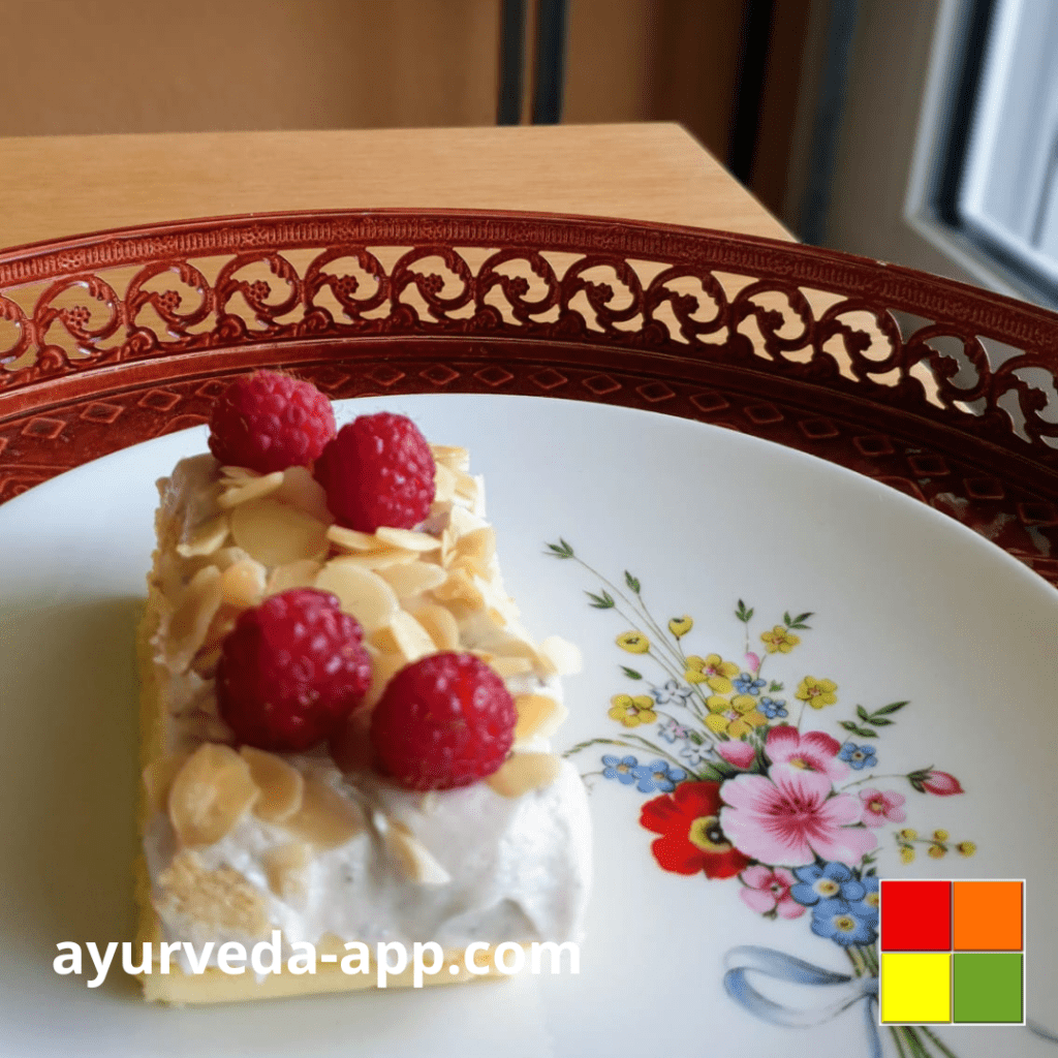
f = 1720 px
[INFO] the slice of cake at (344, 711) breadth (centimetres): 5.5
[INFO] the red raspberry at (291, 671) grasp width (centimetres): 1.8
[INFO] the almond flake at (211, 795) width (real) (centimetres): 1.0
